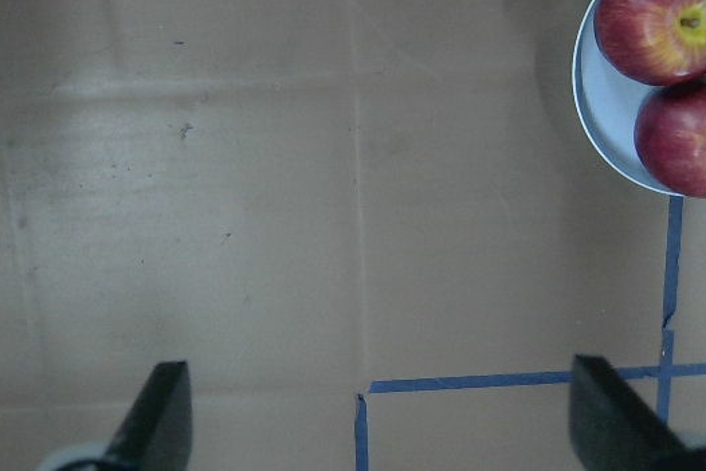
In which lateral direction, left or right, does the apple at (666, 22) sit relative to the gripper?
Right.
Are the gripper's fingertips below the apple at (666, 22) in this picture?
Yes.
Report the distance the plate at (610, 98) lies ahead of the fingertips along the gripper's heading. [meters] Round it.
0.28 meters.
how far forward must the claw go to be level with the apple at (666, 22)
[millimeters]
214 millimeters.
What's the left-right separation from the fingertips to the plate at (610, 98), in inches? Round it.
Right 7 inches.
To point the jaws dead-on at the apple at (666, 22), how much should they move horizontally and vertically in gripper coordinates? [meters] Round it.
Right 0.18 meters; up 0.11 meters.
